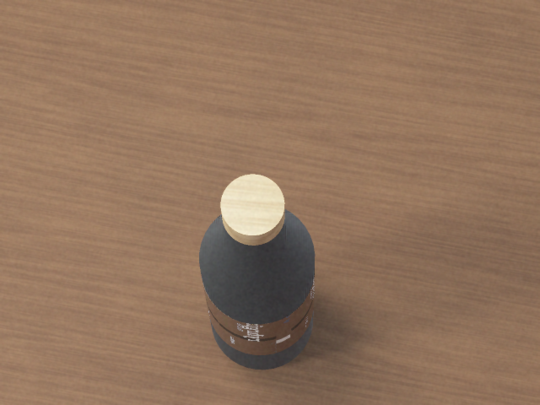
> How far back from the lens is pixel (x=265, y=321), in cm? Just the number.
96.6
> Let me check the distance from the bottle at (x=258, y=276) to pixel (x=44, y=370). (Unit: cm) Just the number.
21.3
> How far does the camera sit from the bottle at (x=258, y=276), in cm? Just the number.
92.1
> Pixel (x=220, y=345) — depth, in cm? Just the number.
107.2
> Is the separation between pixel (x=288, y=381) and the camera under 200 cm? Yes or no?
yes
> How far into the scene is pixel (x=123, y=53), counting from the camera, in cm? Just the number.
113.9
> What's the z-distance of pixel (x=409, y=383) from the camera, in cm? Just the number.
107.6
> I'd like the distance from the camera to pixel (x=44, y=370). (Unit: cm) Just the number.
108.2
